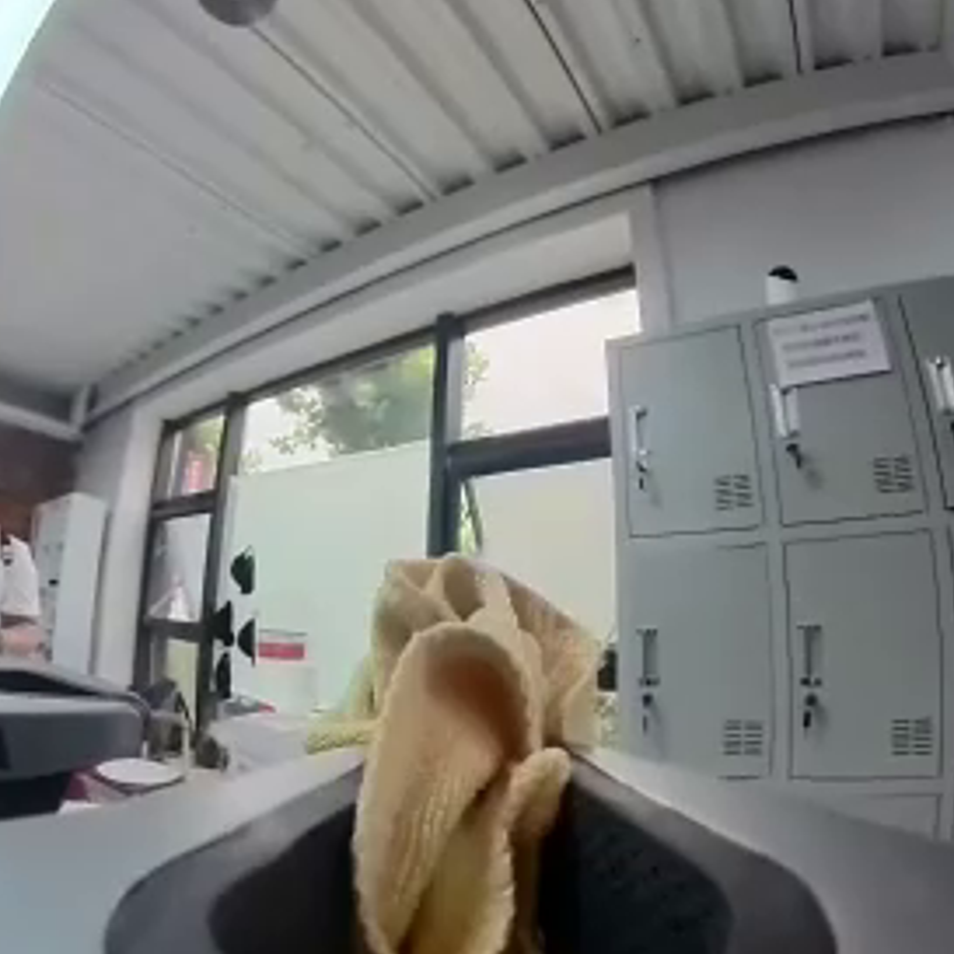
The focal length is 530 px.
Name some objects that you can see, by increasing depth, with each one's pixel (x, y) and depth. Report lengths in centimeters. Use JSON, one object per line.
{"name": "gray metal locker", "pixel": [864, 655], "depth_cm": 76.2}
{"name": "gray metal locker", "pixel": [840, 449], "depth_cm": 86.0}
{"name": "gray metal locker", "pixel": [697, 644], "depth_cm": 92.2}
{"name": "gray metal locker", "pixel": [683, 403], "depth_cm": 104.2}

